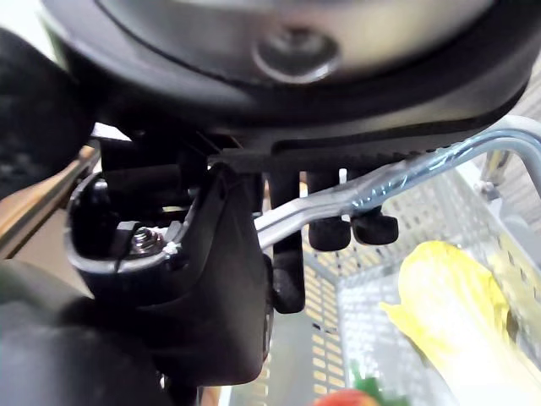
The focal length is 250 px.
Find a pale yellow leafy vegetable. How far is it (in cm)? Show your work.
Position in the image: (468, 350)
Edges: (432, 364), (506, 303)
Size in pixels = √((506 − 432)² + (364 − 303)²) = 96 px
Physical size ≈ 8.6 cm
Distance from the camera = focal length × physical size / size in pixels = 250 × 8.6 / 96 = 22.4 cm
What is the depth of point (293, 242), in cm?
12.1
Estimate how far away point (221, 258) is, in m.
0.06
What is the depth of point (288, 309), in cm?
11.4
